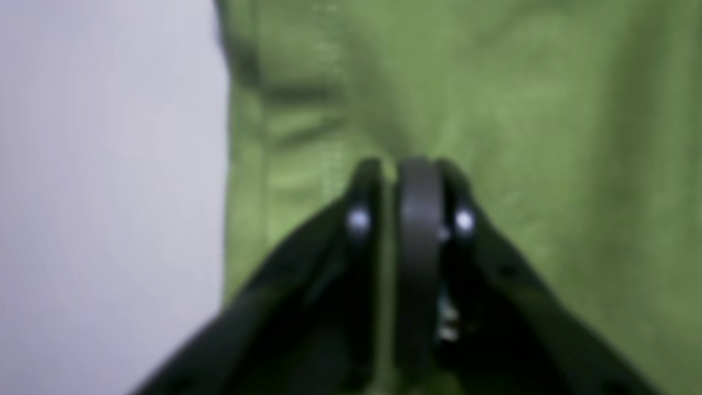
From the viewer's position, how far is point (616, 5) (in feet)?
0.442

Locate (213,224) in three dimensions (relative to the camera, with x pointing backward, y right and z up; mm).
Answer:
(-116, -31, -6)

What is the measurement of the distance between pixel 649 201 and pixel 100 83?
0.451 feet

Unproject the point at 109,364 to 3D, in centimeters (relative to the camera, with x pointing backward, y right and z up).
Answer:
(-11.6, -5.4, -3.8)

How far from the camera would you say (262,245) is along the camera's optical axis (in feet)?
0.390

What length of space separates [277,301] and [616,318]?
0.322 ft

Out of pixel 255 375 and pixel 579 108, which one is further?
pixel 579 108

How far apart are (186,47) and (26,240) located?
0.055m

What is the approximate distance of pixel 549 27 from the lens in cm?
13.6

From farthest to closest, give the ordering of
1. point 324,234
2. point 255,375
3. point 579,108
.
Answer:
1. point 579,108
2. point 324,234
3. point 255,375

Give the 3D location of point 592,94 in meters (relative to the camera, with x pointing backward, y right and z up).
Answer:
(-0.133, 0.067, 0.028)

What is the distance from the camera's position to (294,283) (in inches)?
3.22

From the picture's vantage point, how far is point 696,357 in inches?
4.82

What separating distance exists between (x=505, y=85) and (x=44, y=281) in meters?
0.123

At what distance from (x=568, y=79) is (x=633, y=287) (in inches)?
2.36

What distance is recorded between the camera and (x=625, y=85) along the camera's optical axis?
0.433 feet

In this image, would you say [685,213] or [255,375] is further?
[685,213]

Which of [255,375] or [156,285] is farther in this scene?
[156,285]

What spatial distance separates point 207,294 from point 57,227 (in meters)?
0.036

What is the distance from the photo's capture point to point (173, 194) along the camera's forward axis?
0.379ft

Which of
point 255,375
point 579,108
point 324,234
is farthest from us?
point 579,108

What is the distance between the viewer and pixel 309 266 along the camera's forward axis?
0.282 ft

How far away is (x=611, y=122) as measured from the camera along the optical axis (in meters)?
0.132
